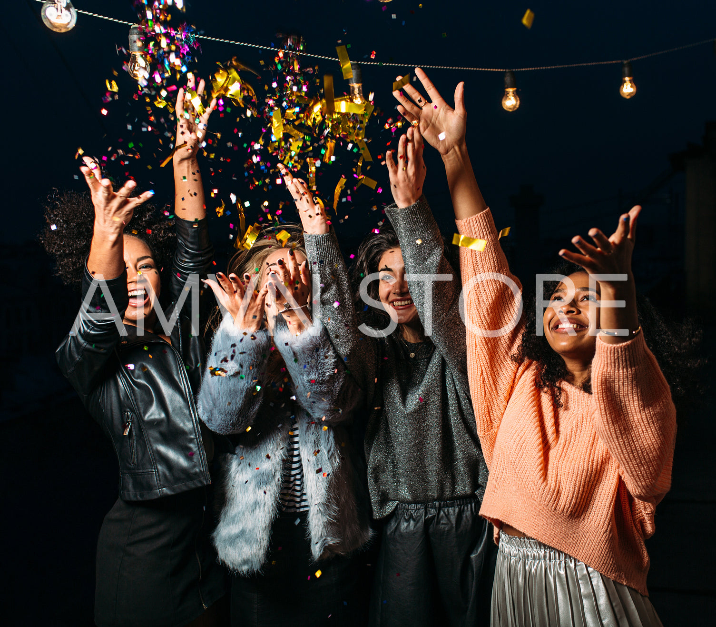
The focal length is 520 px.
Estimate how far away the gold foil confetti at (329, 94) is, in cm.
131.7
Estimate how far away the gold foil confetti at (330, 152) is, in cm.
147.2
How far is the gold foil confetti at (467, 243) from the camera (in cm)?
115.7
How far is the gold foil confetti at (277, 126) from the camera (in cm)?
146.3
